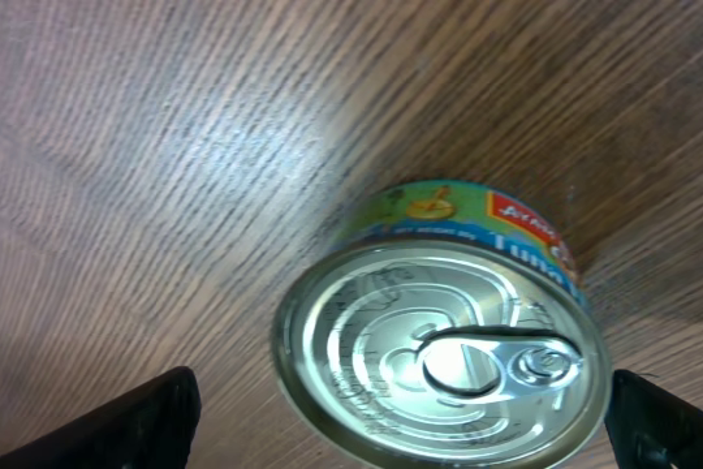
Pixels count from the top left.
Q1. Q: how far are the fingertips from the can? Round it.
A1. 0.01 m

